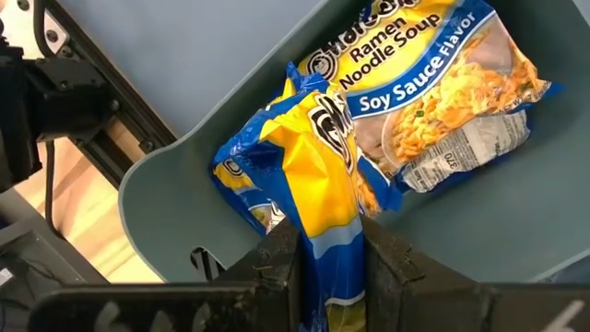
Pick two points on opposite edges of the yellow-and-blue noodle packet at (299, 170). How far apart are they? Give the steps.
Real size ≈ 5.5 cm
Edge pixels: (265, 108), (363, 283)
Size in pixels = sqrt((363 - 265)^2 + (283 - 108)^2) = 201 px
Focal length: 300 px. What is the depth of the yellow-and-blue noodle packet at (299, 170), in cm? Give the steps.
Depth = focal length * real size / size in pixels = 300 * 5.5 / 201 = 8.2 cm
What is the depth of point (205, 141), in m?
0.21
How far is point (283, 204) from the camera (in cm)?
7.9
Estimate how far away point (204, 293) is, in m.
0.04
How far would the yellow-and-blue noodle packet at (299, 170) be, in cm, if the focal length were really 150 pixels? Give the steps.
Depth = focal length * real size / size in pixels = 150 * 5.5 / 201 = 4.1 cm
